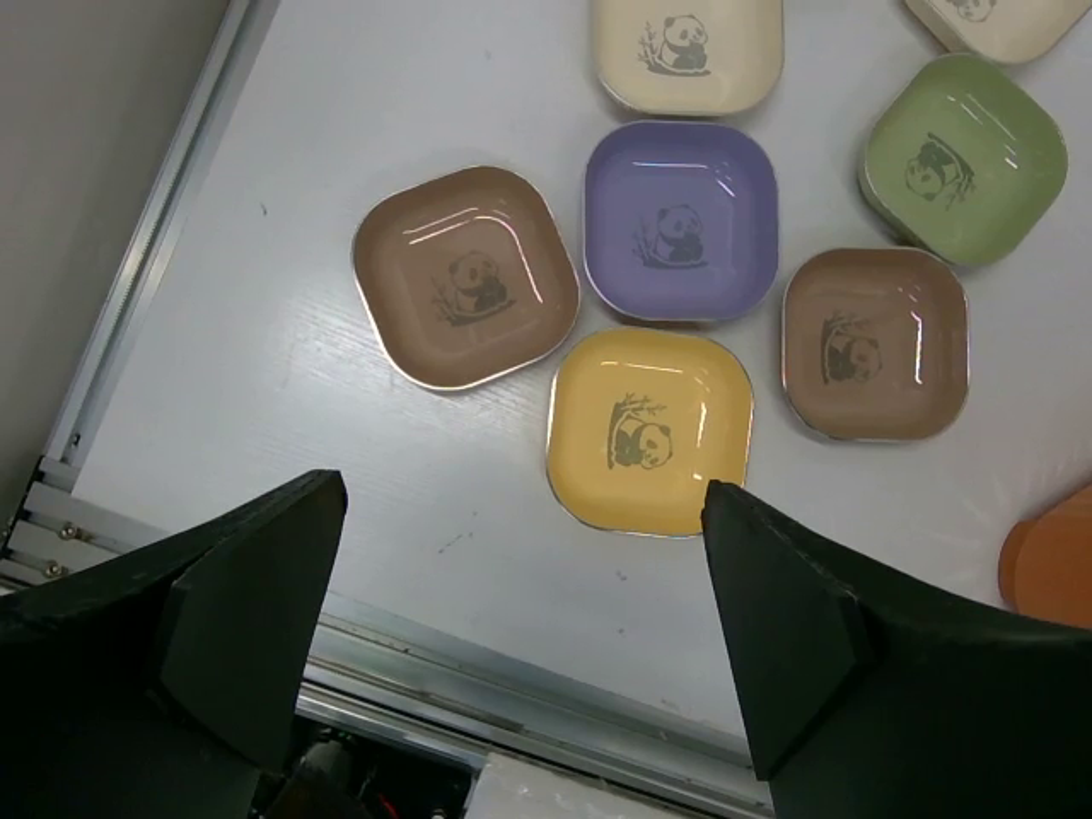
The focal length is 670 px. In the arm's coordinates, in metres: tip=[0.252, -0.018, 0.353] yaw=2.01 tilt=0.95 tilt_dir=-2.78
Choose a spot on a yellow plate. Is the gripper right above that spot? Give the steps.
Yellow plate: at (650, 430)
Spot straight below the gripper: (487, 468)
Offset right in the image ≈ 0.121 m
Offset up in the image ≈ 0.029 m
Image right, in the arm's axes = (cos(yaw), sin(yaw)) = (cos(2.01), sin(2.01)) = (-0.425, 0.905)
Image up, in the arm's axes = (-sin(yaw), cos(yaw)) = (-0.905, -0.425)
Move = offset right · image right + offset up · image up = 0.121 · (-0.425, 0.905) + 0.029 · (-0.905, -0.425) = (-0.078, 0.097) m
Target = tip + move = (0.252, -0.018) + (-0.078, 0.097) = (0.174, 0.079) m
Distance to move = √((-0.078)² + 0.097²) = 0.124 m
Lined up (within 0.02 m)? 0.124 ≥ 0.02, so no
